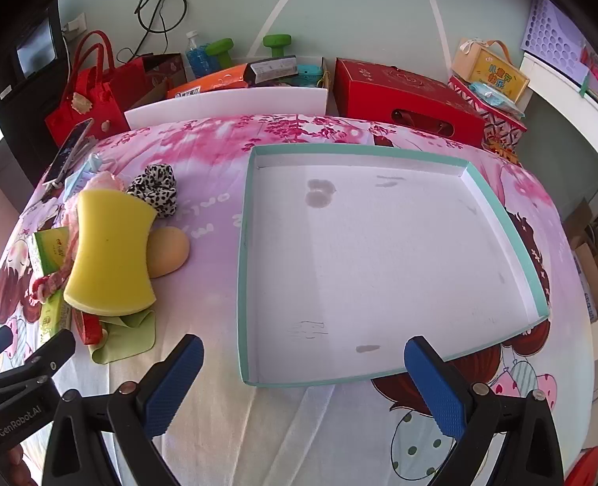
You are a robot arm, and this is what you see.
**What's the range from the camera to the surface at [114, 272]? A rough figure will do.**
around 14 cm

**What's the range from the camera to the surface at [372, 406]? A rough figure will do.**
around 14 cm

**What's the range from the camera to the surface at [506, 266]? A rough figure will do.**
around 20 cm

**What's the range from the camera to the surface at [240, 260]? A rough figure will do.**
around 17 cm

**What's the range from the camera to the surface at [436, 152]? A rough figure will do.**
around 32 cm

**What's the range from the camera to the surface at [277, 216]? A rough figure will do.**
around 23 cm

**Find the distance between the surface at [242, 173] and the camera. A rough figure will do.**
around 27 cm

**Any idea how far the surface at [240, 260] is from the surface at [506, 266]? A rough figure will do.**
around 28 cm

